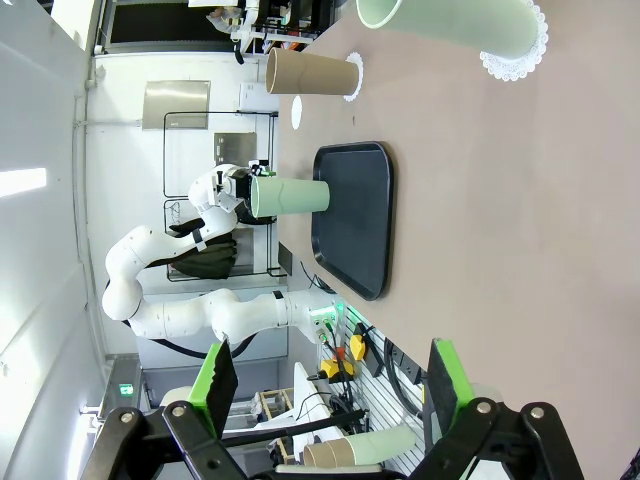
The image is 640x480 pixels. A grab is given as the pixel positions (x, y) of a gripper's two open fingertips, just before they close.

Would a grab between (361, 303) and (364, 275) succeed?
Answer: Yes

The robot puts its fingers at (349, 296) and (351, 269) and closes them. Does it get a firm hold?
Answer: No

